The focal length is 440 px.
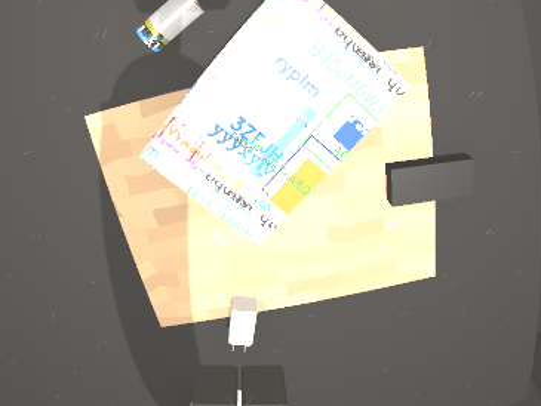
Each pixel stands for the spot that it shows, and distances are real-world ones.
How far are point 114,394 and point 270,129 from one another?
15.42 inches

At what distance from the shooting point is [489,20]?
1.121ft

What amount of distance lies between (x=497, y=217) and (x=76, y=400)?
0.565 meters

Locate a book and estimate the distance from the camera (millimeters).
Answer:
(274, 111), 353 millimeters

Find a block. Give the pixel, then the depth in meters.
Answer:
(429, 180), 0.380 meters

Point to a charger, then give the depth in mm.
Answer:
(242,320), 422 mm

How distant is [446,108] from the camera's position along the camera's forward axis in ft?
1.229

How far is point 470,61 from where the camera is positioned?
1.172 ft

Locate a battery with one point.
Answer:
(169, 20)

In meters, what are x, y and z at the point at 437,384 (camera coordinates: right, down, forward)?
(0.226, 0.239, 0.520)

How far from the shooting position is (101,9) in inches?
12.76

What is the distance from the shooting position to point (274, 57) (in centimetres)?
33.5

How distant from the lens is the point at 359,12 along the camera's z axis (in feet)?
1.109

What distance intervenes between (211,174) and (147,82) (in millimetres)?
97

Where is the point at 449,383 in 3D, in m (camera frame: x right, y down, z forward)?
(0.244, 0.239, 0.521)

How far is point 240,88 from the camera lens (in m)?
0.344

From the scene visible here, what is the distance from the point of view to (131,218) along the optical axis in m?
0.400
